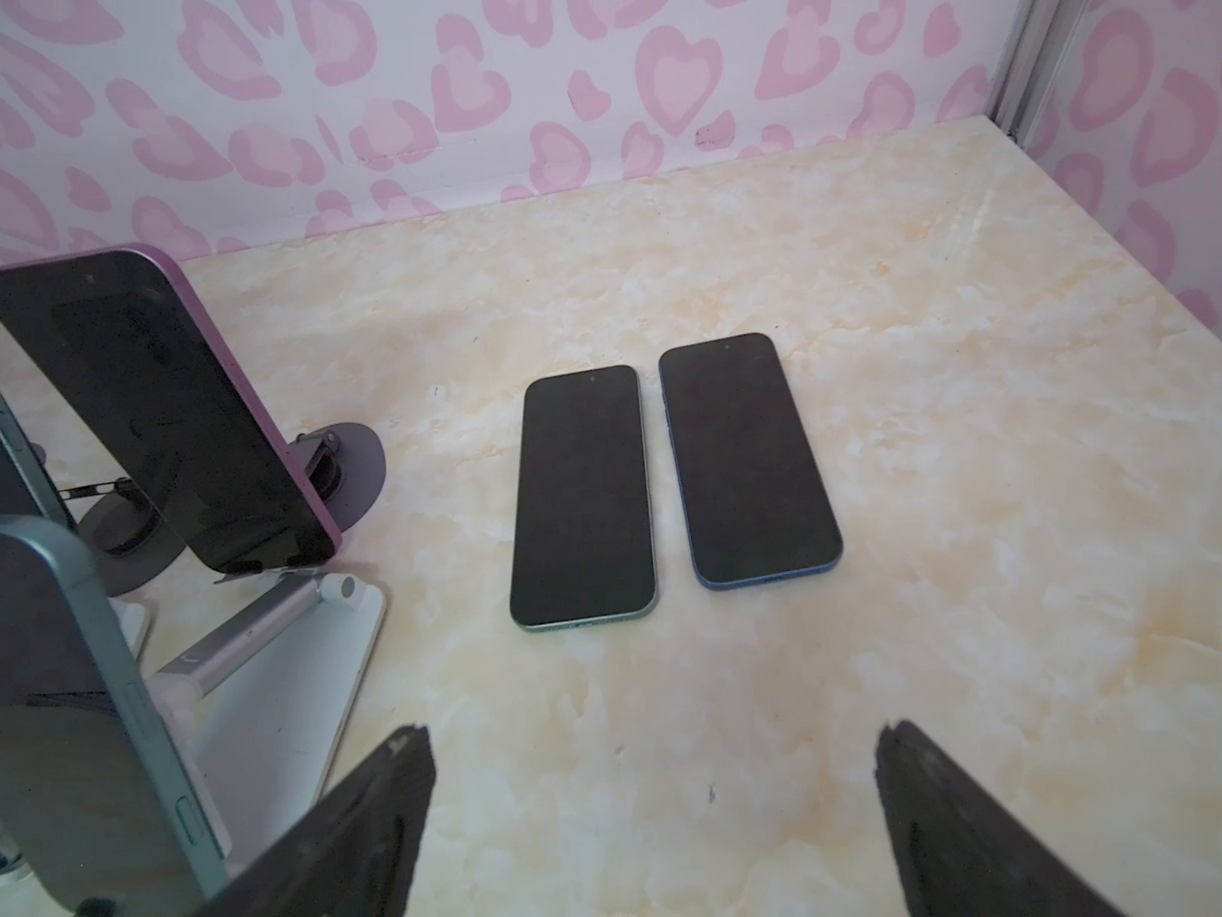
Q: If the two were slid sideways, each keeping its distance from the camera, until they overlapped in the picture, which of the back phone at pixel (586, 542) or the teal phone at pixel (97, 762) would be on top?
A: the teal phone
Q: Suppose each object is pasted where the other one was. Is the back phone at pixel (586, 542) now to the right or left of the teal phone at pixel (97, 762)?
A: left
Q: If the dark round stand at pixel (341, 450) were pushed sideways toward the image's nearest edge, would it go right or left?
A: left
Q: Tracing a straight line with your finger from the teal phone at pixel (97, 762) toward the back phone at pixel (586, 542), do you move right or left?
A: right
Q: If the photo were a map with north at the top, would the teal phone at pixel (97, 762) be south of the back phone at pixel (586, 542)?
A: yes
